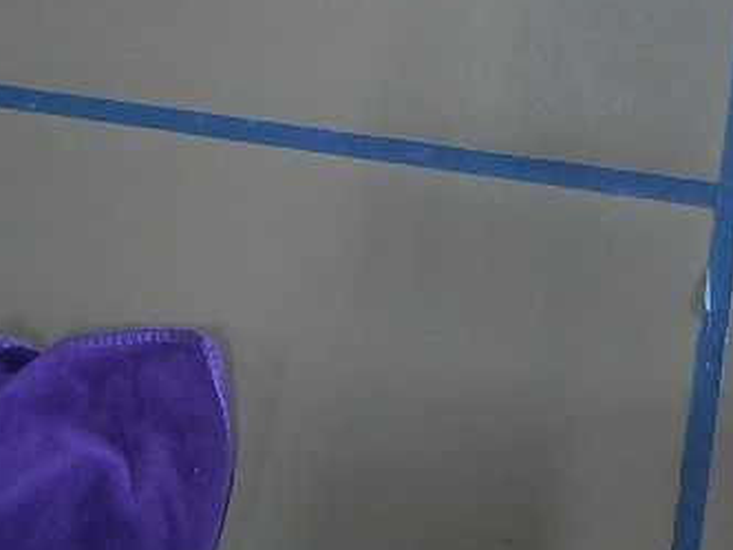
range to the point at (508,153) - 393 millimeters
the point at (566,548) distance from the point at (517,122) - 159 millimeters
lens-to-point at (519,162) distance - 391 millimeters
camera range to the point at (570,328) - 379 millimeters
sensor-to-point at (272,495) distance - 390 millimeters
